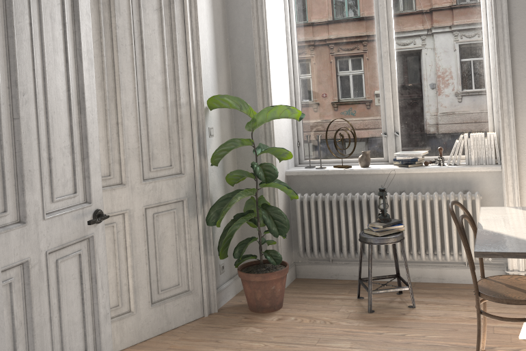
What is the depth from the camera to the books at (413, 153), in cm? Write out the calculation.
Edge pixels: (393, 155), (427, 153)
True span parallel to the image plane ~ 28.3 cm
Span in the image = sqrt((427 - 393)**2 + (155 - 153)**2) = 34 px
Focal length ~ 610 px
Depth = focal length * true span / span in the image = 610 * 28.3 / 34 = 507.7 cm
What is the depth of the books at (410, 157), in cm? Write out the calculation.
Edge pixels: (395, 157), (422, 157)
True span parallel to the image plane ~ 22.6 cm
Span in the image = 422 - 395 = 27 px
Depth = focal length * true span / span in the image = 610 * 22.6 / 27 = 510.6 cm
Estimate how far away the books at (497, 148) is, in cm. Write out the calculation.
Edge pixels: (495, 132), (499, 164)
True span parallel to the image plane ~ 25.4 cm
Span in the image = sqrt((499 - 495)**2 + (164 - 132)**2) = 32 px
Depth = focal length * true span / span in the image = 610 * 25.4 / 32 = 484.2 cm
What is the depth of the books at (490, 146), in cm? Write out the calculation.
Edge pixels: (488, 131), (491, 164)
True span parallel to the image plane ~ 26.2 cm
Span in the image = sqrt((491 - 488)**2 + (164 - 131)**2) = 33 px
Depth = focal length * true span / span in the image = 610 * 26.2 / 33 = 484.3 cm
